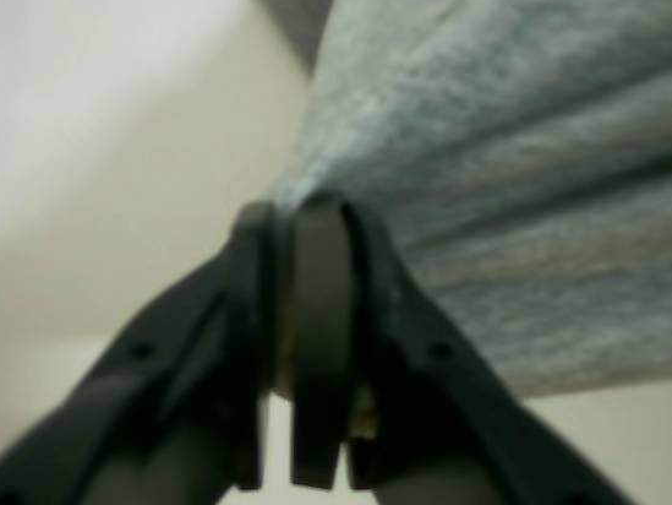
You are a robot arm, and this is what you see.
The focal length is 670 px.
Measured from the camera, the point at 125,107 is 245 mm away.
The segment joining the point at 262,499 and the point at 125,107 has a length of 154 mm.
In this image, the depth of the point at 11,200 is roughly 268 mm.
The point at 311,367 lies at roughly 89 mm from the camera.
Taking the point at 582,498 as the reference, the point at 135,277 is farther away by 187 mm.
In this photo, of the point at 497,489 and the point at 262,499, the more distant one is the point at 262,499.
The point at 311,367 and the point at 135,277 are 178 mm apart.
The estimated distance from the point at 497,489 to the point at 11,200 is 256 mm.
